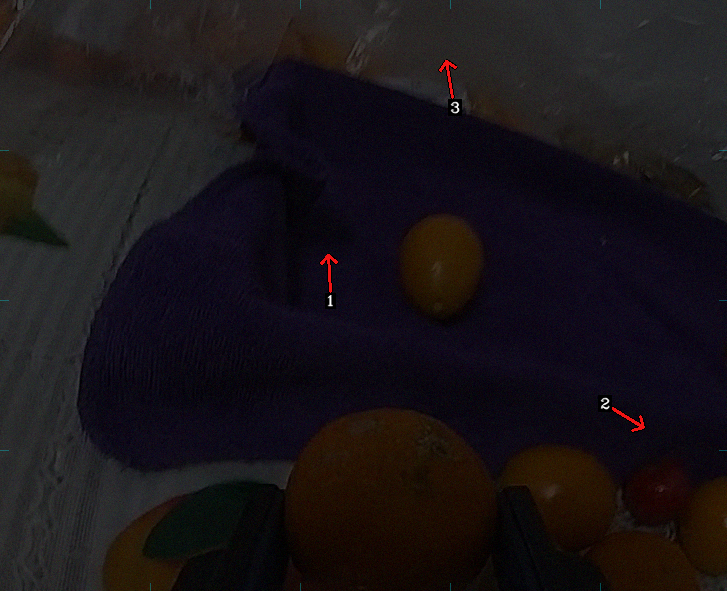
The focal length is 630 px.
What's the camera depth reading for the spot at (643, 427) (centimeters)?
Approximately 18.3cm
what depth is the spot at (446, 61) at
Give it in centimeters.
Approximately 37.2cm
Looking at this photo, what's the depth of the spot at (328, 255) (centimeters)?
Approximately 24.1cm
